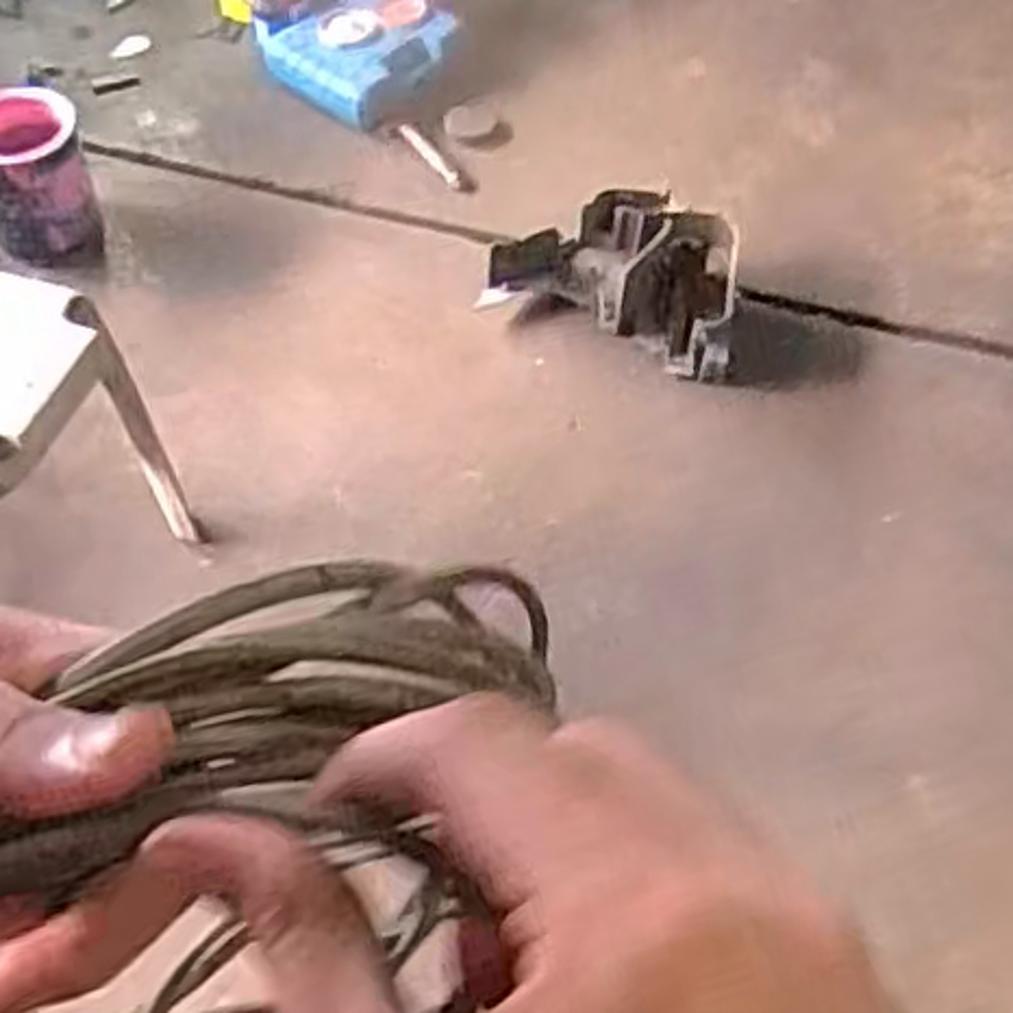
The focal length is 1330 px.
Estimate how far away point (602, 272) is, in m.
1.90
